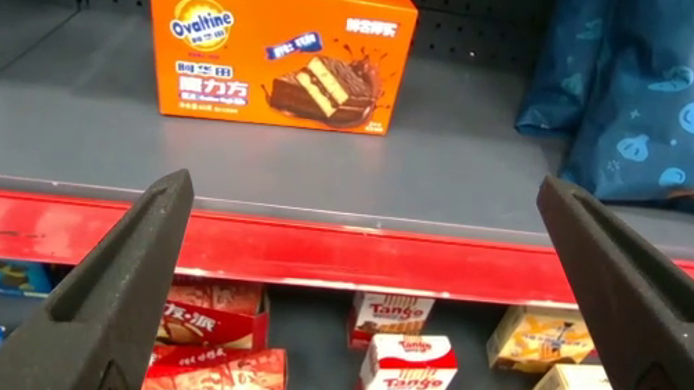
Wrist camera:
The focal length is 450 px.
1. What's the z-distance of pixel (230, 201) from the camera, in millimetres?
272 mm.
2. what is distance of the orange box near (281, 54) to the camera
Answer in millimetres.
316 mm.
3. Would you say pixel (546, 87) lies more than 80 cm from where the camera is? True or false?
False.
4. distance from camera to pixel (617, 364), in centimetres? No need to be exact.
9 cm.
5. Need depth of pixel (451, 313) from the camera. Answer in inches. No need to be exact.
29 in.
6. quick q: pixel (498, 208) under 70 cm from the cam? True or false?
True.
